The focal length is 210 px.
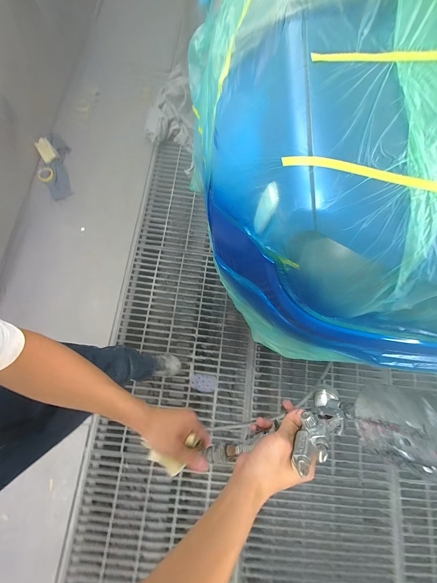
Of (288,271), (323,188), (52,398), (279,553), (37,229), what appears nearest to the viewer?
(52,398)

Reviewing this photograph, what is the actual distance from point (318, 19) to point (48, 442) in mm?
1138

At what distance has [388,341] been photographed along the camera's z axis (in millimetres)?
647

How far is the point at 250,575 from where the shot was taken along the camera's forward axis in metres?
0.988

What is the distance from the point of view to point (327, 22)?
0.392 meters

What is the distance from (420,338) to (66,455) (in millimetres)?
1550

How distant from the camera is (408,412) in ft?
0.740

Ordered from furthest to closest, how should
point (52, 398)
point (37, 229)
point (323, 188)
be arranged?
point (37, 229) → point (323, 188) → point (52, 398)

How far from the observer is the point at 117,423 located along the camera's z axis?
3.628ft

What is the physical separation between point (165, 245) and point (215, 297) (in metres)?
0.460

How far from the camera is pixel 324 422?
11.97 inches

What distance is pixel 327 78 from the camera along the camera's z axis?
39.1 cm

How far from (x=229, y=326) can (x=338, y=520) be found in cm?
109.0

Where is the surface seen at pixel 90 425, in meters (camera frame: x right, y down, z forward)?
(-0.658, 0.688, 1.092)

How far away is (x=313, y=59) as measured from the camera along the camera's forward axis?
15.74 inches

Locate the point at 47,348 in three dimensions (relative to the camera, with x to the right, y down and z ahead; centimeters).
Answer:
(-25.4, 8.4, 31.6)

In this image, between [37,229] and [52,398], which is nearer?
[52,398]

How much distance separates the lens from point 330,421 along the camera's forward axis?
305mm

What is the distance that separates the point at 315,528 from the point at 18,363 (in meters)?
1.510

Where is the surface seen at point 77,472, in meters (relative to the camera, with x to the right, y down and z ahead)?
(-0.688, 0.883, 1.040)

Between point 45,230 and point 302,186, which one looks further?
point 45,230

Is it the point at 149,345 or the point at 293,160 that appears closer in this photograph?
the point at 293,160

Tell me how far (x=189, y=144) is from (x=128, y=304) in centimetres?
114.4
